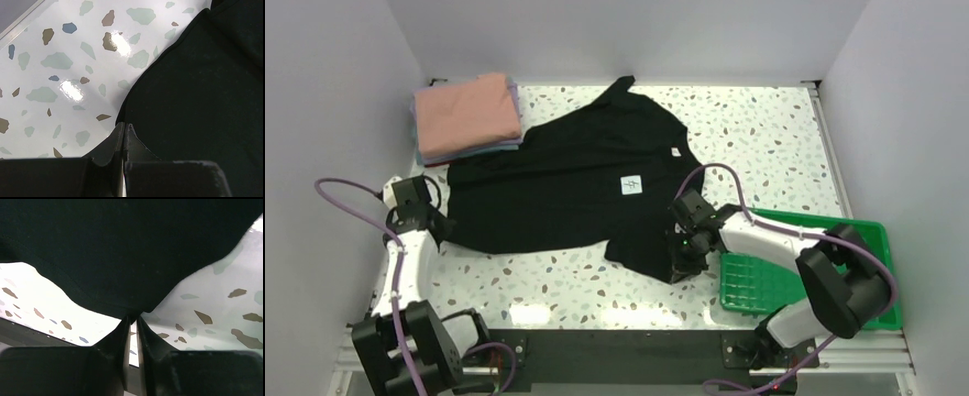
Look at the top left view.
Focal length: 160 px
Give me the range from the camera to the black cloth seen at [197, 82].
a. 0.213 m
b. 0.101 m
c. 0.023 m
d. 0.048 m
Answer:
a
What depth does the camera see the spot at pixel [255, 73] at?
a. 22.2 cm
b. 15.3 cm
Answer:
a
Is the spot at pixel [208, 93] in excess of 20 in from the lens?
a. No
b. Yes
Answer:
a
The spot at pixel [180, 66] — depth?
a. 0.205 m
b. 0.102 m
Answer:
a
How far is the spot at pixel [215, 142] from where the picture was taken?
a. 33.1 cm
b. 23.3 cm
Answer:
b
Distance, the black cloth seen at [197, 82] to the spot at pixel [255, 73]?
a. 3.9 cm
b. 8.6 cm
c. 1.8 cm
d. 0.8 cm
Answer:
b
